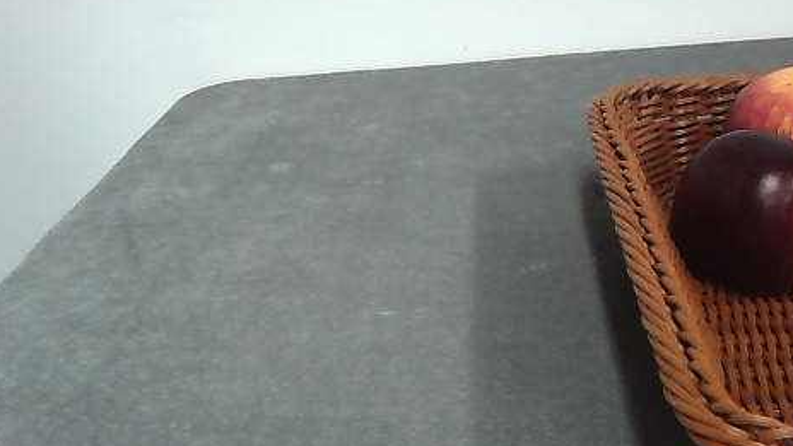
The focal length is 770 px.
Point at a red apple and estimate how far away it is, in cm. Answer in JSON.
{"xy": [754, 200], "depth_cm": 30.8}
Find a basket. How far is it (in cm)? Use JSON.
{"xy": [778, 381], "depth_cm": 28.8}
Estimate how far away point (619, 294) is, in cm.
36.5
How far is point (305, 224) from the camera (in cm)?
46.5
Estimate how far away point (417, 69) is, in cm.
71.3
